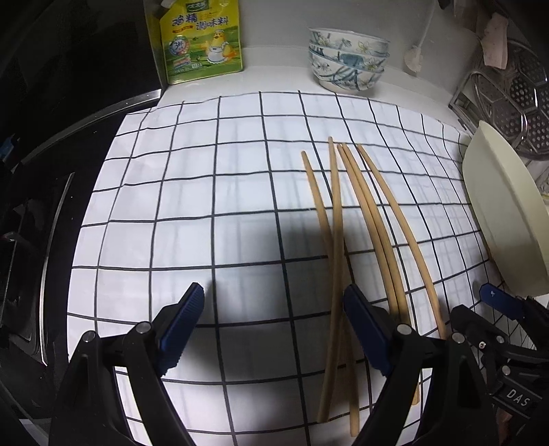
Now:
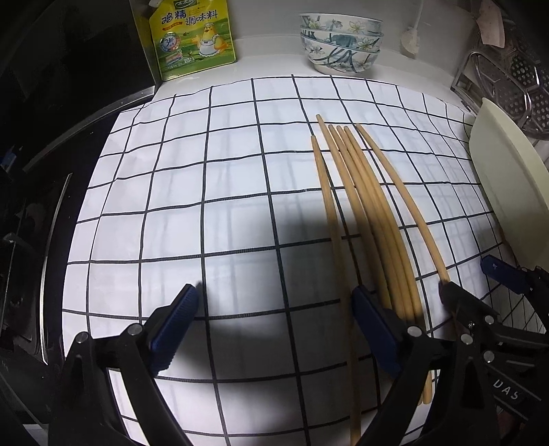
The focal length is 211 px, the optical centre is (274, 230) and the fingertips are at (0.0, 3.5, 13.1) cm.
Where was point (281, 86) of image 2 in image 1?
[287, 102]
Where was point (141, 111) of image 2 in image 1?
[148, 115]
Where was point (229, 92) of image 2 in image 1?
[237, 104]
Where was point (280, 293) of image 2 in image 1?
[285, 303]
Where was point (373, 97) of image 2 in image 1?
[374, 117]
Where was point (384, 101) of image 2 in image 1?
[384, 122]
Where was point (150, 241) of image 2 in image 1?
[160, 250]
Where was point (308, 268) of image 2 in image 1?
[310, 282]
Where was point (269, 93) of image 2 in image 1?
[276, 108]
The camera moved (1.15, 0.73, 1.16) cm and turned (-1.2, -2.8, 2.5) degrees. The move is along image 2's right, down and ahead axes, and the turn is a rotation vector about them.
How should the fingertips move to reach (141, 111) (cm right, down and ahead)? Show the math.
Match in image 1: (148, 115)
Lens distortion: too large to triangulate
Depth: about 18.3 cm
Right of the camera: about -15.7 cm
Down from the camera: about -14.1 cm
From the fingertips = (right, down, depth) - fingertips = (-15.7, -14.1, 18.3) - (0.0, 3.5, 13.1) = (-15.7, -17.6, 5.2) cm
Between the fingers? no
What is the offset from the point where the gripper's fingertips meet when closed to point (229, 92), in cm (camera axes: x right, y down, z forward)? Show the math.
Match in image 1: (237, 104)
Lens distortion: too large to triangulate
Depth: about 18.8 cm
Right of the camera: about -4.9 cm
Down from the camera: about -14.9 cm
From the fingertips = (right, down, depth) - fingertips = (-4.9, -14.9, 18.8) - (0.0, 3.5, 13.1) = (-4.9, -18.4, 5.7) cm
Between the fingers? no
